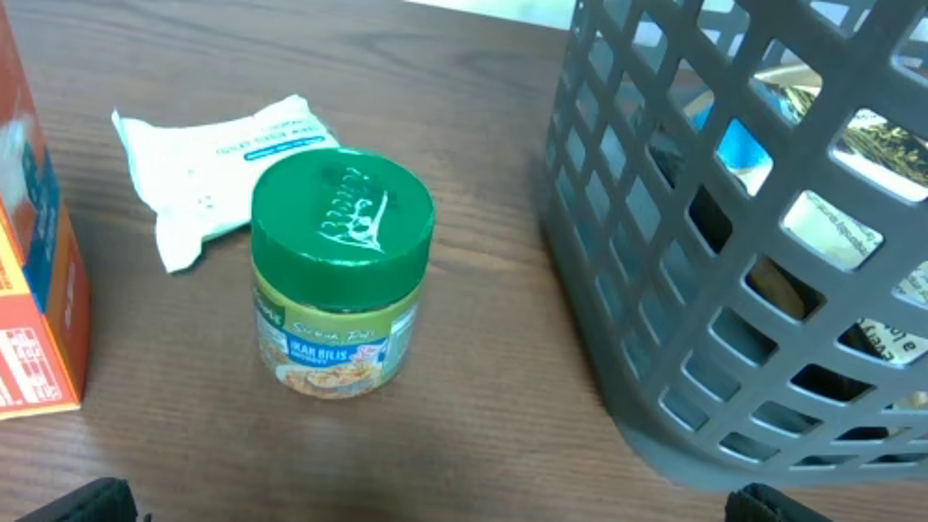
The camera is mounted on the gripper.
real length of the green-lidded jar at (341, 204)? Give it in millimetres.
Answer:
approx. 99mm
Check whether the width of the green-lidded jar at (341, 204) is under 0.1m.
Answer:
yes
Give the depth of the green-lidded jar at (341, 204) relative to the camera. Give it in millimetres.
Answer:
approx. 215mm
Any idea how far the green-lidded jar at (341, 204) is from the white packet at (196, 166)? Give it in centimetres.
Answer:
approx. 11.3cm
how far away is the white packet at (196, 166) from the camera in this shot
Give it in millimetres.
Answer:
approx. 288mm
